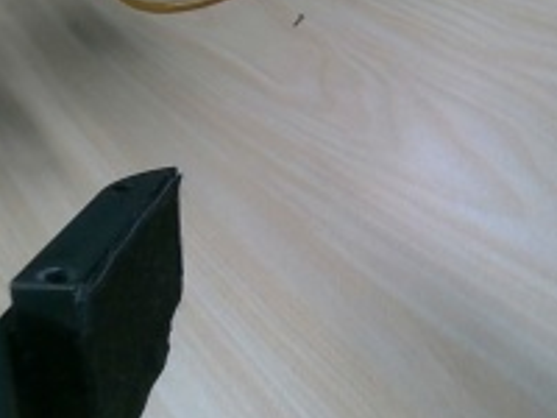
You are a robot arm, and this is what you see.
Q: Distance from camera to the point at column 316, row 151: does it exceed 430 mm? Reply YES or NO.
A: NO.
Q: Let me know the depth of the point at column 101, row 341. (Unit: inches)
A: About 3 in.
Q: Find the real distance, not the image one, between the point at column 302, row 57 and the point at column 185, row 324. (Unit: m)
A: About 0.13 m.
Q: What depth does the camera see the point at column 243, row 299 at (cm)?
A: About 23 cm.
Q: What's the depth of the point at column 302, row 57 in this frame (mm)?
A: About 285 mm.
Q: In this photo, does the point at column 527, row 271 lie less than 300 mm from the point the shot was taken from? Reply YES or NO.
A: YES.
